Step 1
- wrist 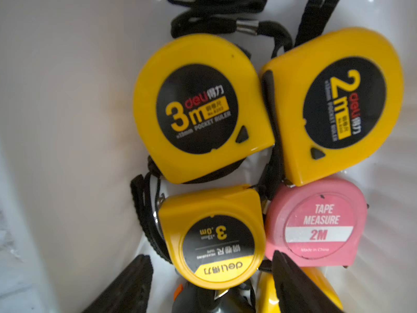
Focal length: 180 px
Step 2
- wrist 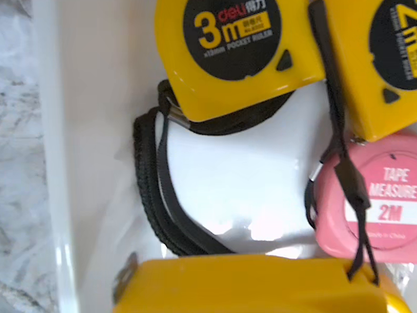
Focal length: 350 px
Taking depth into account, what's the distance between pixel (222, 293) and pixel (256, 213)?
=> Approximately 97 millimeters
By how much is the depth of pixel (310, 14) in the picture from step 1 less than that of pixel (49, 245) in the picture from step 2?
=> 100 millimeters
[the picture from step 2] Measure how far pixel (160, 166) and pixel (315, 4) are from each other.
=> Approximately 89 millimeters
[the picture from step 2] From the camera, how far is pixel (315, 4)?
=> Approximately 119 millimeters
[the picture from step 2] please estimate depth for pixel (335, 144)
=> Approximately 147 millimeters
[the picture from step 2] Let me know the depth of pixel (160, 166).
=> Approximately 160 millimeters
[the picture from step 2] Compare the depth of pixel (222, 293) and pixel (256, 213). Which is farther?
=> Pixel (256, 213)
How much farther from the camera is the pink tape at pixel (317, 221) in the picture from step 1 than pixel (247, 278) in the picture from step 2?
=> 20 millimeters
